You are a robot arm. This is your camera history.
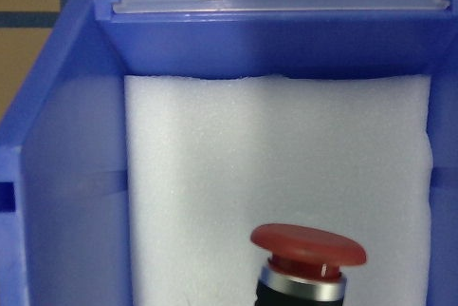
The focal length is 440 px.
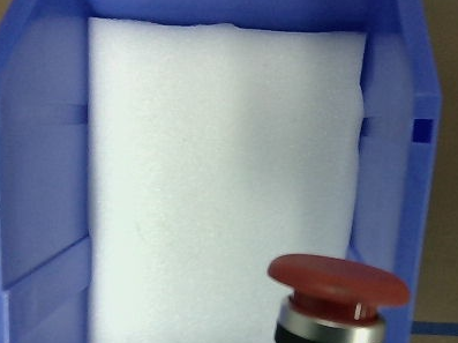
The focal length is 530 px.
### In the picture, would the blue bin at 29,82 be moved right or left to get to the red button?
right

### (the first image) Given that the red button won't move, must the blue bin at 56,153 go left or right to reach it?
right

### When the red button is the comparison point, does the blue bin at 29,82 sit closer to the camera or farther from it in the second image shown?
farther

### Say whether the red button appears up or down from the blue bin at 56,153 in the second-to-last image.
down

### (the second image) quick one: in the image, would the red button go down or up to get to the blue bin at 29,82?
up

